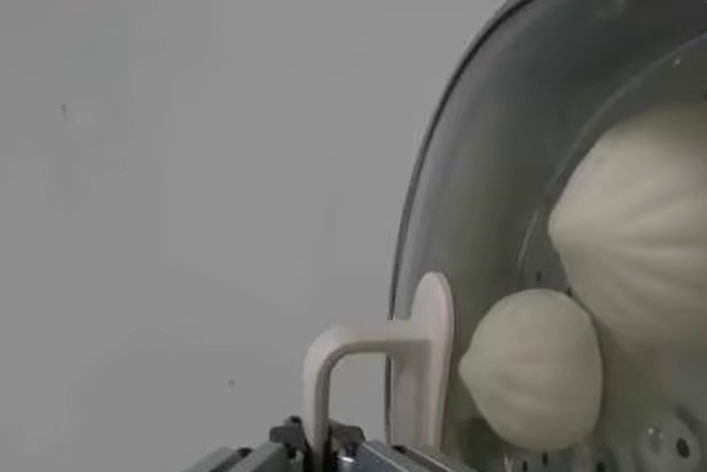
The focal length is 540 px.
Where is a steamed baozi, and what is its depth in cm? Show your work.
Location: (529, 366)
Edge pixels: (520, 293), (540, 450)
Size in the image = sqrt((540 - 520)**2 + (450 - 293)**2) = 158 px
Actual size ~ 7.4 cm
Distance from the camera = focal length * actual size / size in the image = 540 * 7.4 / 158 = 25.3 cm
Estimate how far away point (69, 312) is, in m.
0.46
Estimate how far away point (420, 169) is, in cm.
27.0
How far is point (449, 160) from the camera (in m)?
0.26
